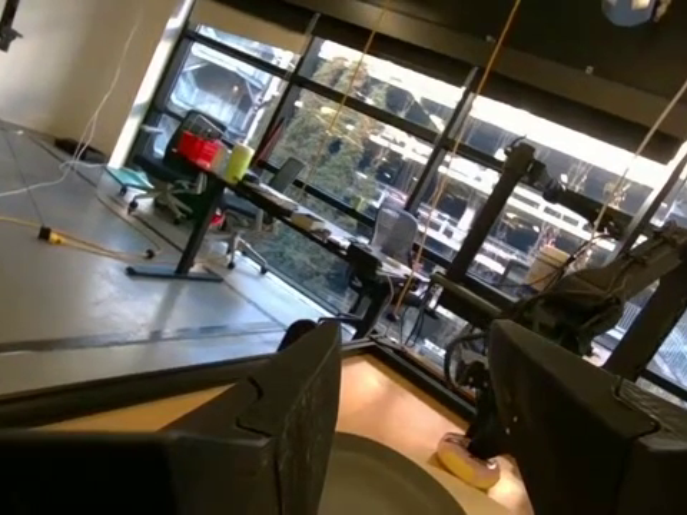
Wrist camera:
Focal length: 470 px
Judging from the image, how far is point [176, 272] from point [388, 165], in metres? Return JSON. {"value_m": 1.553}
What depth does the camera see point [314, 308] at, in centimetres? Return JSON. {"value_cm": 312.1}
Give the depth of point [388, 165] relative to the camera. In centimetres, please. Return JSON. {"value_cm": 318.1}
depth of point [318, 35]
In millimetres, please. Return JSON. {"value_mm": 3365}
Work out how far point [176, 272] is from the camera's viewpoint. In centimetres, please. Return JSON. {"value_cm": 247.6}
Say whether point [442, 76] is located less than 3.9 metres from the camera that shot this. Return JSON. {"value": true}
